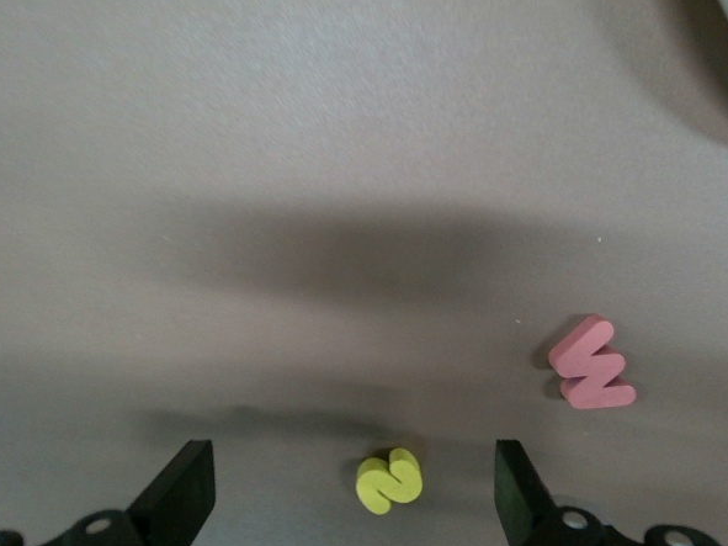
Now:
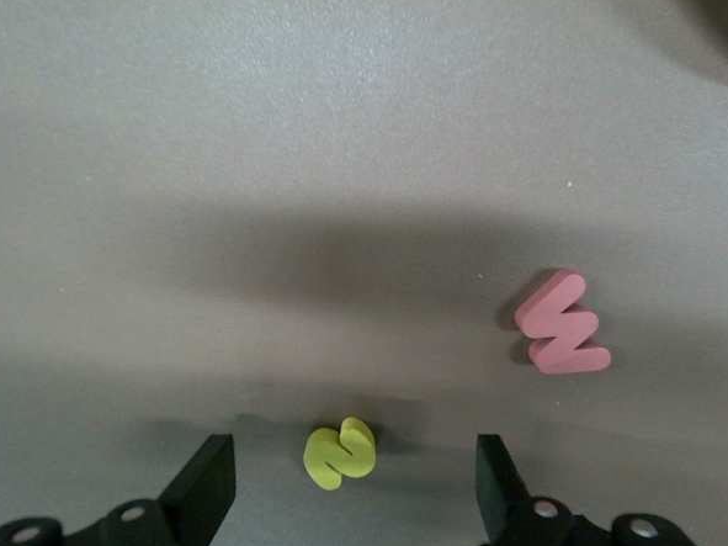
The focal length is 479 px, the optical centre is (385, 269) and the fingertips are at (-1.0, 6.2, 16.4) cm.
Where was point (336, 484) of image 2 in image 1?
[385, 509]
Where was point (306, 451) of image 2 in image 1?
[358, 480]
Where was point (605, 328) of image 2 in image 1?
[630, 367]
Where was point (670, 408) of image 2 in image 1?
[690, 438]
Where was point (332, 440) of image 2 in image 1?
[382, 469]
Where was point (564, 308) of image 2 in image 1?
[594, 351]
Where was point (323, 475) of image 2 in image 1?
[373, 501]
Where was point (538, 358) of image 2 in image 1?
[570, 394]
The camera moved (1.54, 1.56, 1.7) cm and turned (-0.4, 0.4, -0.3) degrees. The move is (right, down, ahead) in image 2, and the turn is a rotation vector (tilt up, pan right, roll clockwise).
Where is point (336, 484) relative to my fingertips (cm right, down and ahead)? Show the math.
Same point in image 1: (385, 509)
Lens distortion: small
Corrected for the turn = (385, 509) rotated by (0.4, -0.4, 0.3) degrees = (380, 505)
Parallax in x = 380 − 336 = 44 px
Pixels from centre = 380 − 385 = -5 px
Depth = (focal length × move right − pixels from centre × move ahead) / parallax = (479 × 1.54 − (-5) × 1.7) / 44 = (737.66 − (-8.5)) / 44 = 746.16 / 44 = 17.0 cm
Right of the camera = (x − centre x) × depth / focal length = (336 − 385) × 17.0 / 479 = -1.7 cm
Down from the camera = (y − centre y) × depth / focal length = (484 − 269) × 17.0 / 479 = 7.6 cm
From the fingertips = (right, down, depth) − fingertips = (-1.7, 7.6, 17.0) − (-1.0, 6.2, 16.4) = (-0.7, 1.4, 0.6) cm
Is that point where the fingertips would close? maybe
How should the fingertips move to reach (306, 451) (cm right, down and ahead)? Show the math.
Same point in image 1: (358, 480)
Lens distortion: small
Corrected for the turn = (358, 480) rotated by (0.4, -0.4, 0.3) degrees = (354, 476)
Parallax in x = 354 − 306 = 48 px
Pixels from centre = 354 − 385 = -31 px
Depth = (focal length × move right − pixels from centre × move ahead) / parallax = (479 × 1.54 − (-31) × 1.7) / 48 = (737.66 − (-52.7)) / 48 = 790.36 / 48 = 16.5 cm
Right of the camera = (x − centre x) × depth / focal length = (306 − 385) × 16.5 / 479 = -2.7 cm
Down from the camera = (y − centre y) × depth / focal length = (451 − 269) × 16.5 / 479 = 6.3 cm
From the fingertips = (right, down, depth) − fingertips = (-2.7, 6.3, 16.5) − (-1.0, 6.2, 16.4) = (-1.7, 0.1, 0.1) cm
Is that point where the fingertips would close? yes
